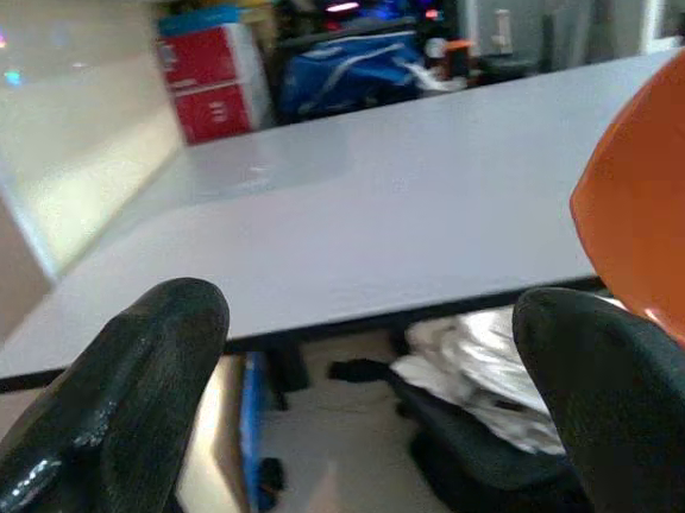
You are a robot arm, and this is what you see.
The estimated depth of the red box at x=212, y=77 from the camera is 935mm.
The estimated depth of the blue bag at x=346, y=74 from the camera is 970mm.
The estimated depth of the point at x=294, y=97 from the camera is 1038mm.
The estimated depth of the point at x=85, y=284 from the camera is 460mm.
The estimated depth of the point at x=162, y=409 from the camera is 72mm.
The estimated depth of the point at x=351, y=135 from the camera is 792mm.
